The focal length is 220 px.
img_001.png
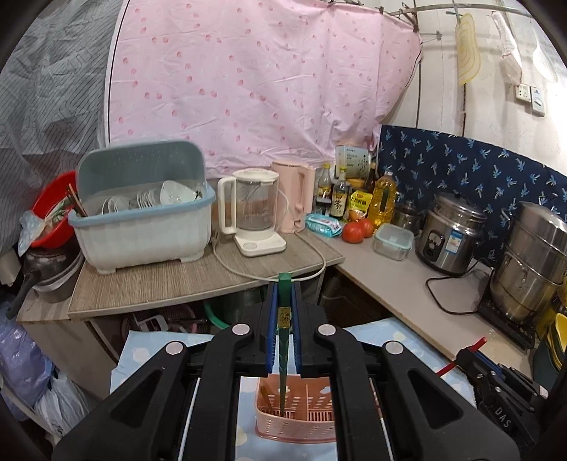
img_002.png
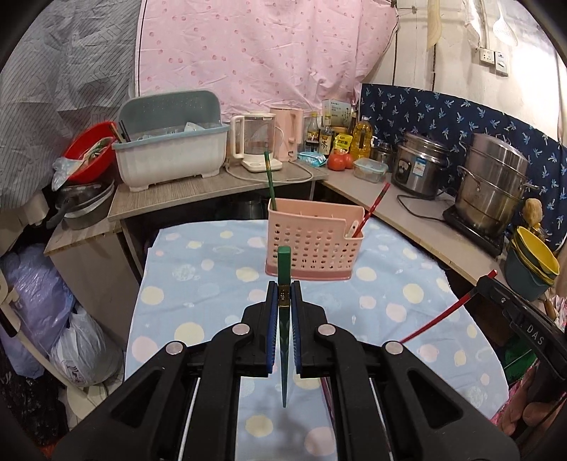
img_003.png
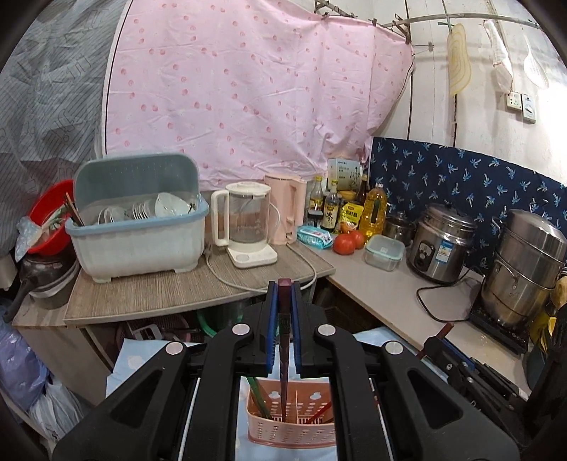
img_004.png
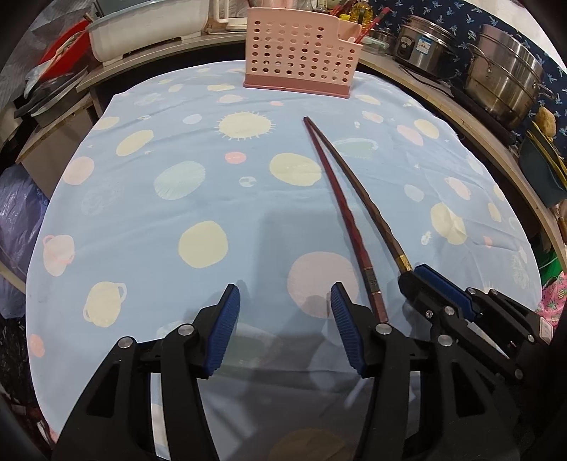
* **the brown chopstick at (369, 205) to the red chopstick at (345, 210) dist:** 2.5 centimetres
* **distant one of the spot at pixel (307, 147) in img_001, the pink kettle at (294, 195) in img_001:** The spot at pixel (307, 147) in img_001
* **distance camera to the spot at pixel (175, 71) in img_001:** 50.4 centimetres
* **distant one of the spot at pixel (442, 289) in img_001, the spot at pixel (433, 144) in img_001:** The spot at pixel (433, 144) in img_001
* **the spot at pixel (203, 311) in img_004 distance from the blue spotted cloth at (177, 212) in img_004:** 9.4 centimetres
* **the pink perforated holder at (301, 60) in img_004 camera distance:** 26.6 centimetres
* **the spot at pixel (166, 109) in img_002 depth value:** 67.0 centimetres
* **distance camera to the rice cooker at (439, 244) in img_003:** 61.7 centimetres
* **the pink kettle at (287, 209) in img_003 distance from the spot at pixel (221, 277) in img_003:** 32.2 centimetres
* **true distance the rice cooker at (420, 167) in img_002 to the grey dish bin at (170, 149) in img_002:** 94.9 centimetres
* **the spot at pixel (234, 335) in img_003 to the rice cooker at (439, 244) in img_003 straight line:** 78.2 centimetres
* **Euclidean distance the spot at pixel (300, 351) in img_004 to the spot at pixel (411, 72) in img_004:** 90.4 centimetres
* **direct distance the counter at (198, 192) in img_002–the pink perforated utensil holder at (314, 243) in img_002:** 41.6 centimetres
